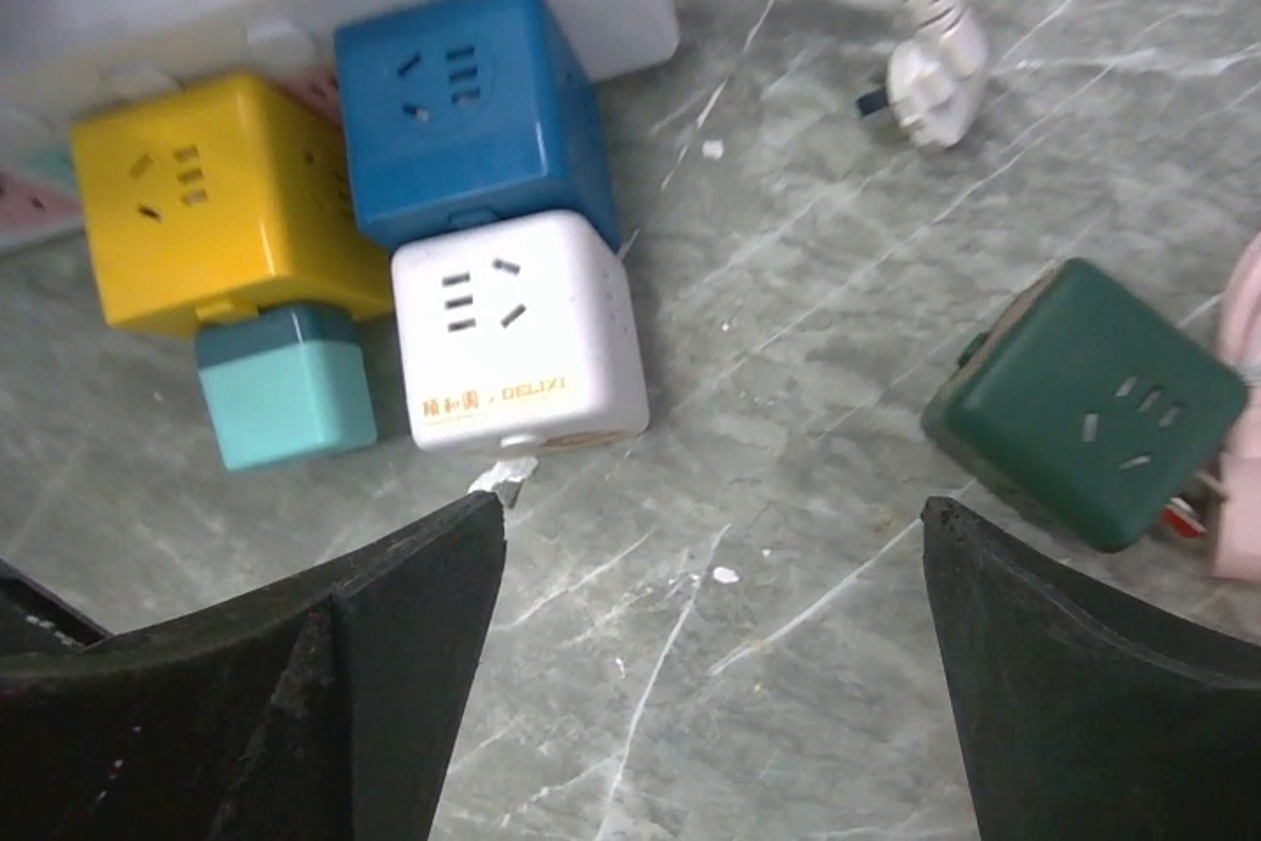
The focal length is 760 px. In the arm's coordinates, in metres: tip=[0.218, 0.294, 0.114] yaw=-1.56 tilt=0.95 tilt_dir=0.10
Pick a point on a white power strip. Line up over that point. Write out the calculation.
White power strip: pixel (83, 56)
Going straight down, the gripper lands at: (761, 497)
Offset right in the picture ~ -0.170 m
Offset up in the picture ~ 0.116 m
Picture right, in the arm's axes = (cos(yaw), sin(yaw)) = (cos(-1.56), sin(-1.56)) = (0.011, -1.000)
Picture up, in the arm's axes = (-sin(yaw), cos(yaw)) = (1.000, 0.011)
Move = offset right * picture right + offset up * picture up = -0.170 * (0.011, -1.000) + 0.116 * (1.000, 0.011) = (0.114, 0.171) m
Goal = tip + move = (0.218, 0.294) + (0.114, 0.171) = (0.332, 0.465) m
Length of the move = sqrt(0.114**2 + 0.171**2) = 0.206 m
Lined up to begin with (within 0.02 m)? 0.206 >= 0.02, so no
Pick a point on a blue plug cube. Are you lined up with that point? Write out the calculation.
Blue plug cube: pixel (284, 381)
Going straight down, the gripper lands at: (761, 497)
Offset right in the picture ~ -0.137 m
Offset up in the picture ~ 0.034 m
Picture right, in the arm's axes = (cos(yaw), sin(yaw)) = (cos(-1.56), sin(-1.56)) = (0.011, -1.000)
Picture up, in the arm's axes = (-sin(yaw), cos(yaw)) = (1.000, 0.011)
Move = offset right * picture right + offset up * picture up = -0.137 * (0.011, -1.000) + 0.034 * (1.000, 0.011) = (0.032, 0.137) m
Goal = tip + move = (0.218, 0.294) + (0.032, 0.137) = (0.250, 0.431) m
Length of the move = sqrt(0.032**2 + 0.137**2) = 0.141 m
Lined up (within 0.02 m)? 0.141 >= 0.02, so no
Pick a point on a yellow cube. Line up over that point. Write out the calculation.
Yellow cube: pixel (212, 170)
Going straight down, the gripper lands at: (761, 497)
Offset right in the picture ~ -0.146 m
Offset up in the picture ~ 0.091 m
Picture right, in the arm's axes = (cos(yaw), sin(yaw)) = (cos(-1.56), sin(-1.56)) = (0.011, -1.000)
Picture up, in the arm's axes = (-sin(yaw), cos(yaw)) = (1.000, 0.011)
Move = offset right * picture right + offset up * picture up = -0.146 * (0.011, -1.000) + 0.091 * (1.000, 0.011) = (0.089, 0.147) m
Goal = tip + move = (0.218, 0.294) + (0.089, 0.147) = (0.307, 0.441) m
Length of the move = sqrt(0.089**2 + 0.147**2) = 0.172 m
Lined up to begin with (within 0.02 m)? 0.172 >= 0.02, so no
